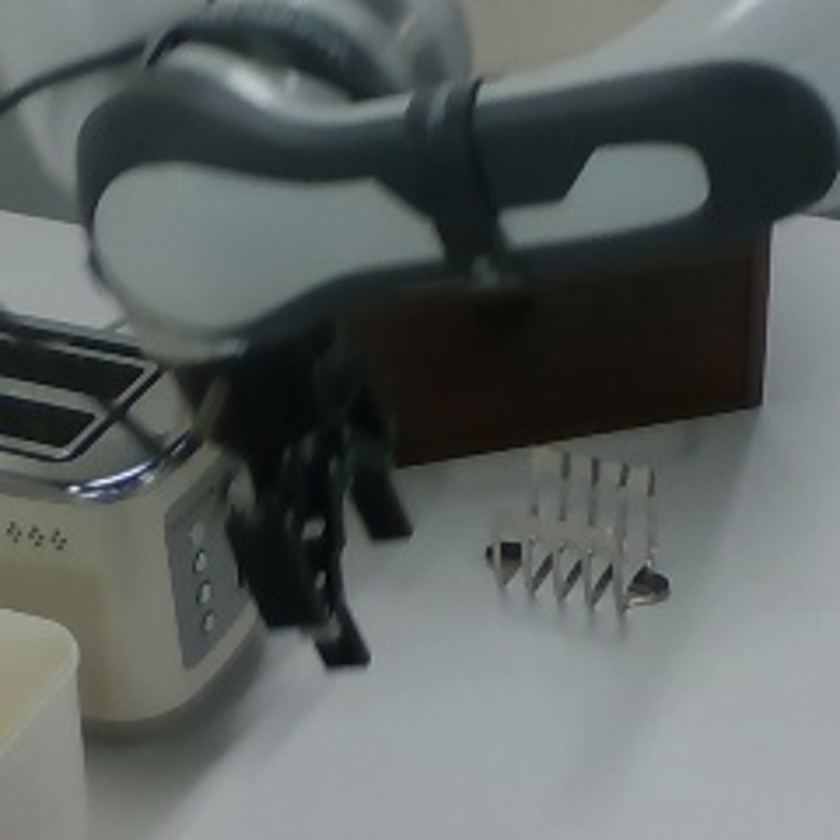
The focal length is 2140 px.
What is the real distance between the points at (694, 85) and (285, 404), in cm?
29.5
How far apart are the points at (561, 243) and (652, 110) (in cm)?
5.6
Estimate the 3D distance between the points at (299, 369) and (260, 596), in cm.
9.8
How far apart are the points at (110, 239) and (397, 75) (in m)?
0.118
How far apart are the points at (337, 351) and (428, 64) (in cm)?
16.5
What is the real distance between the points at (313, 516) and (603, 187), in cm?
30.1
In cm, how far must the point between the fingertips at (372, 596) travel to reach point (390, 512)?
4.5
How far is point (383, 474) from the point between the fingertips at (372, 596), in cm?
5.7
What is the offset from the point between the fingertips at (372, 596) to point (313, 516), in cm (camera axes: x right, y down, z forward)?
-2.8, -4.0, -6.4
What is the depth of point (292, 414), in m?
0.881
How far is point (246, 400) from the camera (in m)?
0.877
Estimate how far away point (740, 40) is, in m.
0.625
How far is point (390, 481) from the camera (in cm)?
99.0
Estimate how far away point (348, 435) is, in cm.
93.2
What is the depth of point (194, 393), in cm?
88.7
